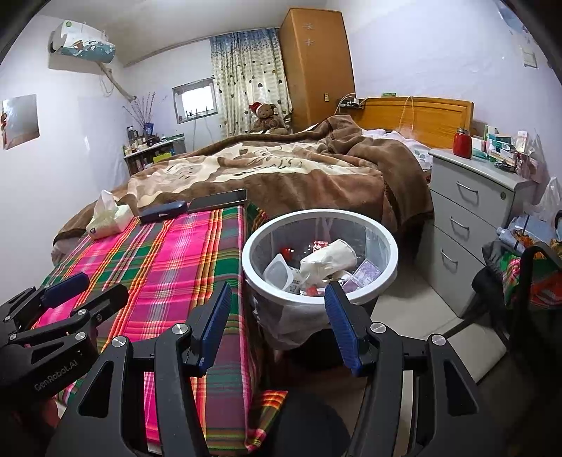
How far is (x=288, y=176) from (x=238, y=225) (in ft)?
1.327

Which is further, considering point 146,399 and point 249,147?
point 249,147

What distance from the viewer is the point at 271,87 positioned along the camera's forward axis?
2.246m

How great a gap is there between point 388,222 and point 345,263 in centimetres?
49.0

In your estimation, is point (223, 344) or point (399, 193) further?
point (399, 193)

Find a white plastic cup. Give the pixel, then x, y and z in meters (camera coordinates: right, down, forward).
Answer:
(278, 272), at (0.004, 0.060, 0.328)

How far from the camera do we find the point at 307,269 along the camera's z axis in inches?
12.19

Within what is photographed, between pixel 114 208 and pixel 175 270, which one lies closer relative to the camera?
pixel 175 270

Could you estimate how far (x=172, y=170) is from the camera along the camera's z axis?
132.6 centimetres

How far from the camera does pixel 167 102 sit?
216.3 cm

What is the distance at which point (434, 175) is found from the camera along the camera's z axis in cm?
63.5

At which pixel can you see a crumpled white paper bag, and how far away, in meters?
(327, 260), 0.309 meters

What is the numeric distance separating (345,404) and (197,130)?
2.940 metres

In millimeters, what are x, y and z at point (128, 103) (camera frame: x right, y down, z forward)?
(-1927, -1711, 1977)

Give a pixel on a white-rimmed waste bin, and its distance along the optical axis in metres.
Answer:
[386,281], 0.234 metres

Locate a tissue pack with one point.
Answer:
(105,219)

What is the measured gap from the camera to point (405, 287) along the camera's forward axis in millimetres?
793

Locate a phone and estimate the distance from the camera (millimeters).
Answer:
(218, 200), 526 millimeters

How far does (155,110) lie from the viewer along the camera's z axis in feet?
7.116

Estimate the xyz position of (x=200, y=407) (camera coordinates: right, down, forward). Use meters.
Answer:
(-0.066, 0.154, 0.138)

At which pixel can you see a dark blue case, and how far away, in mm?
(163, 211), 495 mm

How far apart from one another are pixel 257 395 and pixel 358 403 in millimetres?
444

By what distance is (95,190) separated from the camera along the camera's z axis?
1507mm
